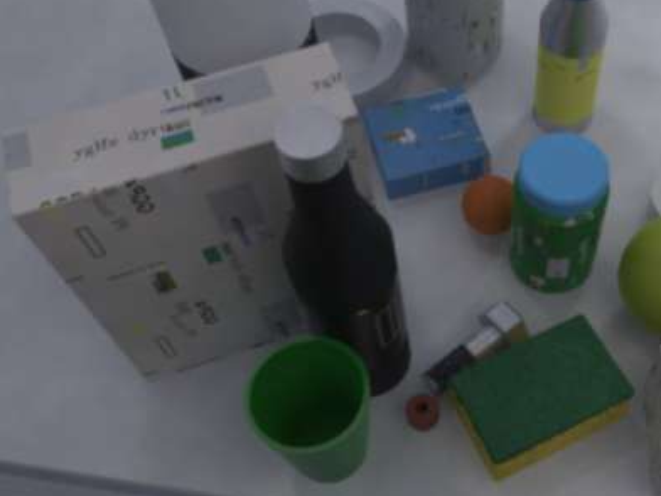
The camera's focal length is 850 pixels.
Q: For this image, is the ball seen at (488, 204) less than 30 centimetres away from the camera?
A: No.
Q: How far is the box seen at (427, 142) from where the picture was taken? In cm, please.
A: Roughly 63.4 centimetres.
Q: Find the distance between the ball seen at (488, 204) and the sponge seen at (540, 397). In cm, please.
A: Roughly 14.6 centimetres.
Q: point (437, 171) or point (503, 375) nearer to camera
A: Point (503, 375).
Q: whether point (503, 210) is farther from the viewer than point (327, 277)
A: Yes.
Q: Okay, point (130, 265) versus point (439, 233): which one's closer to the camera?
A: Point (130, 265).
